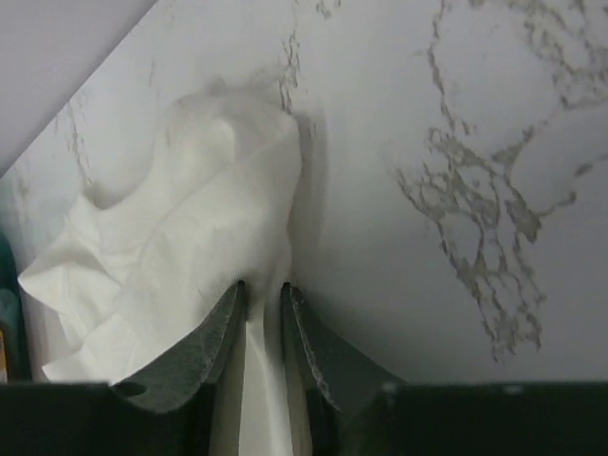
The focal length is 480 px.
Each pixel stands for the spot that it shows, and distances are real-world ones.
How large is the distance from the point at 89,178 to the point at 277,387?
0.188m

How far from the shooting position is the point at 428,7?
0.356ft

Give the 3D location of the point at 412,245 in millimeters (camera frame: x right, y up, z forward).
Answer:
(26, -4, 119)

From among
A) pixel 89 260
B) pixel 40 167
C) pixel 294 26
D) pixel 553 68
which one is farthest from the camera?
pixel 40 167

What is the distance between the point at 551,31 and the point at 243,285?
9.8 cm

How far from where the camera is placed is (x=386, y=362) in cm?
13.0

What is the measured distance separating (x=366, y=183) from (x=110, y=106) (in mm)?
171

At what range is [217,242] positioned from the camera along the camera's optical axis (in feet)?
0.487

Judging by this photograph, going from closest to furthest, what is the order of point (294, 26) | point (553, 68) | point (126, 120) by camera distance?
point (553, 68), point (294, 26), point (126, 120)

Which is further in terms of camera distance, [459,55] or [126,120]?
[126,120]

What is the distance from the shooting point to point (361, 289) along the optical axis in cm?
13.3

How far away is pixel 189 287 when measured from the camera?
16.6 centimetres

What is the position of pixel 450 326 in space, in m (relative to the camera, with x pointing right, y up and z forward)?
(0.034, -0.023, 0.114)

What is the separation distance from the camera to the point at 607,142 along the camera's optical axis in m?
0.087

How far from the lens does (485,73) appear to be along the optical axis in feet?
0.332

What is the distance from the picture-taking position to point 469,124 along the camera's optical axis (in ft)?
0.345

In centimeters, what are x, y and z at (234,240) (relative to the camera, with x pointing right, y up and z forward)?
(-2.1, -0.4, 14.4)

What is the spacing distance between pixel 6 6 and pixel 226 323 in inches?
6.58

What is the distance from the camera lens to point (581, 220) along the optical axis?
92 millimetres

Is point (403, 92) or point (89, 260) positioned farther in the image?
point (89, 260)

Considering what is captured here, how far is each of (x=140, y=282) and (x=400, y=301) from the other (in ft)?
0.372

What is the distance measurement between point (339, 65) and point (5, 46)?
177 mm

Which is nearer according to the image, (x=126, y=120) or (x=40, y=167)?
(x=126, y=120)
